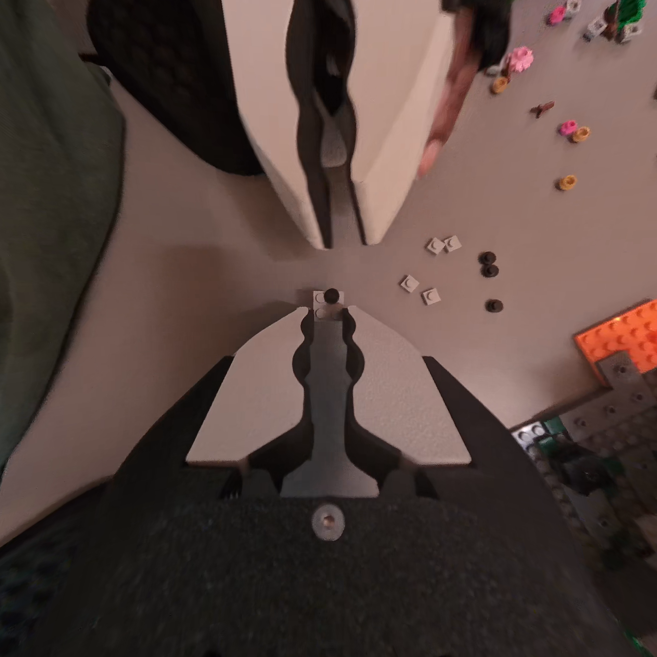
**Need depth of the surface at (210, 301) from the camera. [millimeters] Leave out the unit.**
183

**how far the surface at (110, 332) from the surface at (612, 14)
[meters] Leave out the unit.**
0.374

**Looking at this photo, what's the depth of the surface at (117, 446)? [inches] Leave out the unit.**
7.1

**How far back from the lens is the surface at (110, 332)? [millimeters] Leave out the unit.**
188

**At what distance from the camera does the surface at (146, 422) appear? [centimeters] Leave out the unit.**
18.1

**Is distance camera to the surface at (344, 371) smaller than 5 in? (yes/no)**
No

